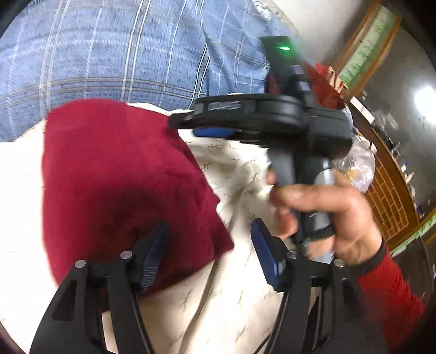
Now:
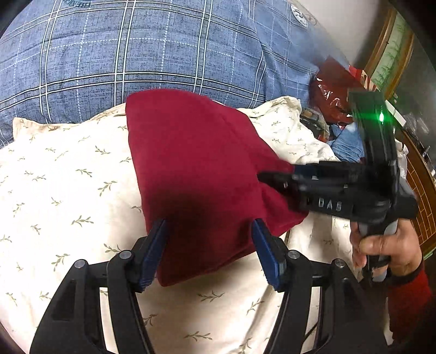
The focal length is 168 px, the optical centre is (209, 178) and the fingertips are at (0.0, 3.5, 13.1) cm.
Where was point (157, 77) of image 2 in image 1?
[83, 84]
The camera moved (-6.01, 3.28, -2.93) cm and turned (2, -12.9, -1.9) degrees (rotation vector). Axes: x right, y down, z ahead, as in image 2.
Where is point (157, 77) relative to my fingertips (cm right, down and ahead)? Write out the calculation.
Match in image 1: (83, 84)
Lens distortion: too large to triangulate
Depth: about 25.5 cm
Right of the camera: about -9.4 cm
Down from the camera: about -18.3 cm
From the fingertips = (right, down, depth) - fingertips = (-9.4, -18.3, 25.5) - (0.0, 3.5, 13.1) = (-9.4, -21.8, 12.4) cm
Between the fingers? no
